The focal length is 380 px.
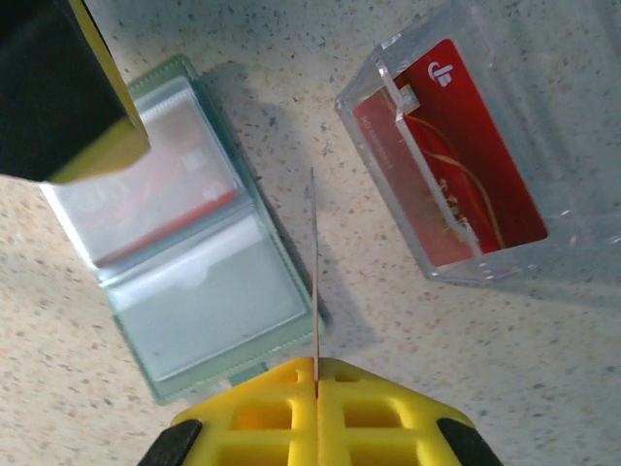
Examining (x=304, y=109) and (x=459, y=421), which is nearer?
(x=459, y=421)

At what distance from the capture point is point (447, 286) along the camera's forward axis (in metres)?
0.195

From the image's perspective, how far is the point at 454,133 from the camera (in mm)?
148

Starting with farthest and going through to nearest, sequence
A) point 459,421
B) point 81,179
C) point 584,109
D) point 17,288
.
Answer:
point 17,288 > point 584,109 > point 81,179 > point 459,421

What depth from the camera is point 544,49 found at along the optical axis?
0.179 m

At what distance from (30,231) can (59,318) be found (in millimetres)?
52

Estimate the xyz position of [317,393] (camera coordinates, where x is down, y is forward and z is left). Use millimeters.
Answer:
(30, 72, -1)

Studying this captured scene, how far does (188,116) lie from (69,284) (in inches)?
4.67

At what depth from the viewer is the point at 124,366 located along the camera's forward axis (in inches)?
8.48

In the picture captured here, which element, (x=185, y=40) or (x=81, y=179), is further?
(x=185, y=40)

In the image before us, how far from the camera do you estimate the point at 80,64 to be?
10.4 cm

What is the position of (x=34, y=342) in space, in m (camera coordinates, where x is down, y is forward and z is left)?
(0.061, 0.218, 0.161)

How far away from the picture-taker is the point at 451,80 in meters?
0.142

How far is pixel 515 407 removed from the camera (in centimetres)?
19.9

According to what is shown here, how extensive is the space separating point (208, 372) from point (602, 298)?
8.15 inches

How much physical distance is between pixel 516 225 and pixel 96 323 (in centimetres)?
21.9

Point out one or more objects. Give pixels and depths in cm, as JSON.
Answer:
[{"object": "card holder", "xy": [212, 315], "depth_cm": 20.0}]

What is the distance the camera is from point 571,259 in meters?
0.189
